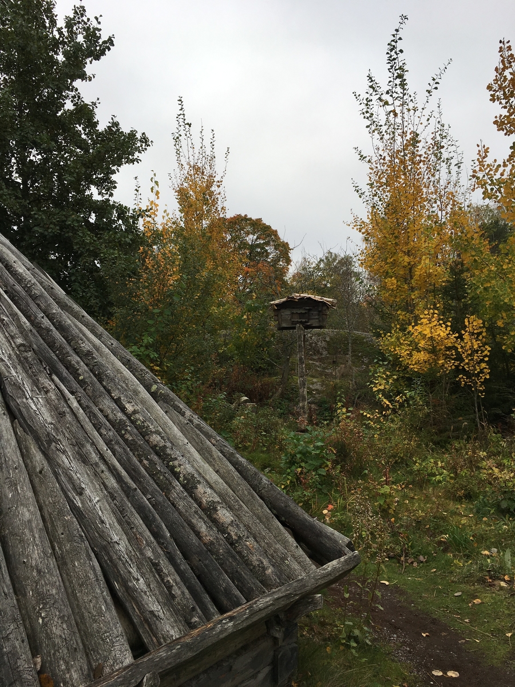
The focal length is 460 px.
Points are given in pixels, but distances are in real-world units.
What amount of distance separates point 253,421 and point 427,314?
12.6ft

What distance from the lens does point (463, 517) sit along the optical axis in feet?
19.0

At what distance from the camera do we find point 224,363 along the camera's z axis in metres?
12.3

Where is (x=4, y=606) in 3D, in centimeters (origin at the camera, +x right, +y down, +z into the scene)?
(-99, 103, 180)

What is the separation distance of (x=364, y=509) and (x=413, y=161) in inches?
328

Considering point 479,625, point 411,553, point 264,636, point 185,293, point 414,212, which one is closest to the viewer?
point 264,636

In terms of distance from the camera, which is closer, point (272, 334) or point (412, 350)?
point (412, 350)

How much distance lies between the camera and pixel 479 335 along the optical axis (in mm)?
8492

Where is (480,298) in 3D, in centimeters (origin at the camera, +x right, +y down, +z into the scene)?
(372, -75, 768)

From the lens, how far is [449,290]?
908 cm

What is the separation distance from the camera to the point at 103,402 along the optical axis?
3104mm

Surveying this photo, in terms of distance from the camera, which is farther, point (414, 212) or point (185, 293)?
point (414, 212)

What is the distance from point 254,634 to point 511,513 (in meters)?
4.30

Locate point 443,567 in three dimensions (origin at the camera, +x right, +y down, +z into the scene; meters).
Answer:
(1.99, 2.40, 4.95)

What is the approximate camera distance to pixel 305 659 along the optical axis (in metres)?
3.41

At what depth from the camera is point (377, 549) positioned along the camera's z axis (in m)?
4.73

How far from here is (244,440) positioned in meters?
8.26

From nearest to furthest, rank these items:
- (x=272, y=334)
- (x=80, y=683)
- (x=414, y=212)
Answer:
(x=80, y=683) → (x=414, y=212) → (x=272, y=334)

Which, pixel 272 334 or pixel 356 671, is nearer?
pixel 356 671

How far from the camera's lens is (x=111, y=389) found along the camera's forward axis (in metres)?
3.28

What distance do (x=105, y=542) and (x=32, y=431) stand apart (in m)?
0.73

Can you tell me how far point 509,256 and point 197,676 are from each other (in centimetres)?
705

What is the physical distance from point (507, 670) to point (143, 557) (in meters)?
3.15
